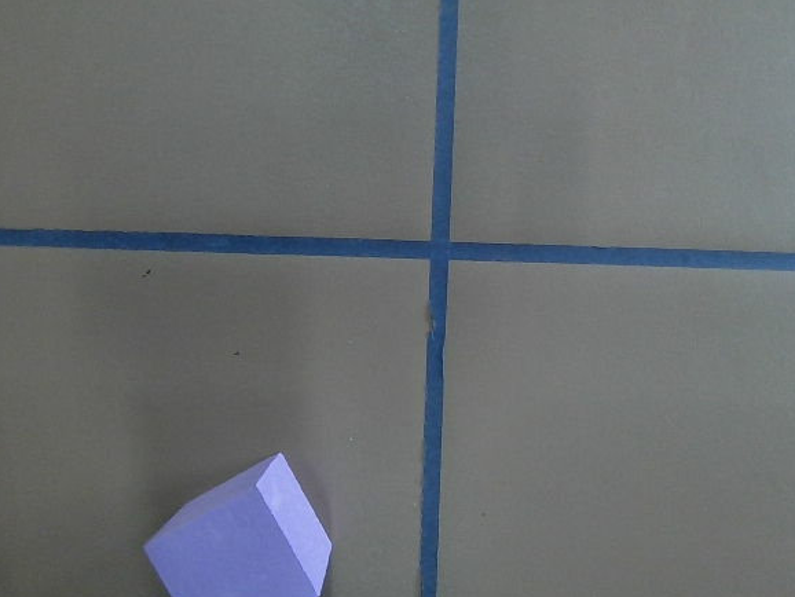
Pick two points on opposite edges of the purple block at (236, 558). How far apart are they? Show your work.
Actual size ≈ 7.8 cm
Opposite edges: (171, 595), (315, 515)
Size in the image = √((315 - 171)² + (595 - 515)²) = 165 px
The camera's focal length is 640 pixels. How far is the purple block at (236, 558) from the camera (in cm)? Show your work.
Depth = focal length · actual size / size in the image = 640 · 7.8 / 165 = 30.3 cm
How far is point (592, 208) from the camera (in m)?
0.350
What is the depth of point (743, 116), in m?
0.351
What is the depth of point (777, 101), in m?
0.351
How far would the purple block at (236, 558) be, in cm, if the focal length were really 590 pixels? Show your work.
Depth = focal length · actual size / size in the image = 590 · 7.8 / 165 = 27.9 cm
